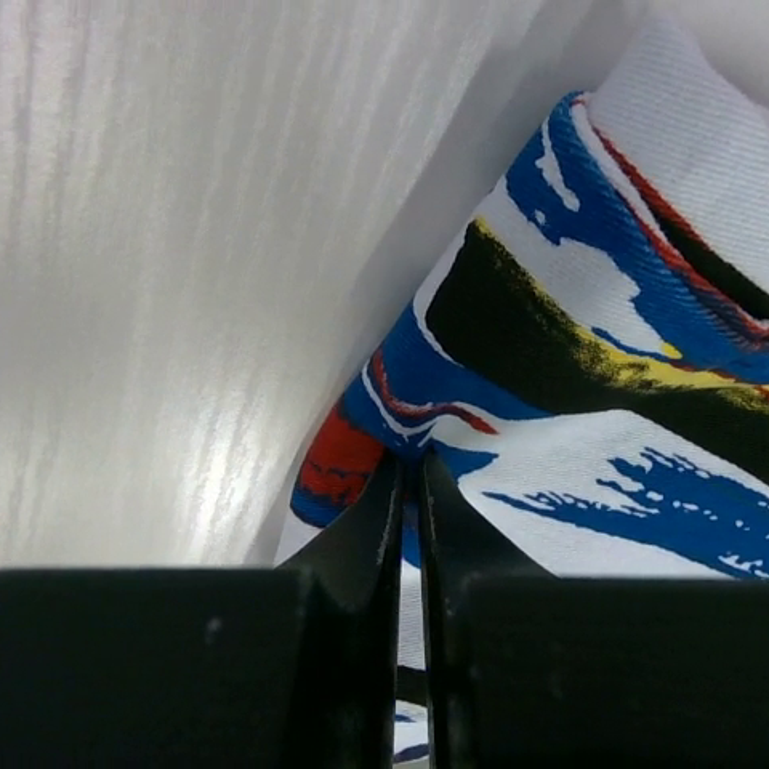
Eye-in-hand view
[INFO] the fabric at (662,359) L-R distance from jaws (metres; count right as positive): +0.052
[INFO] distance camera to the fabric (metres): 0.128
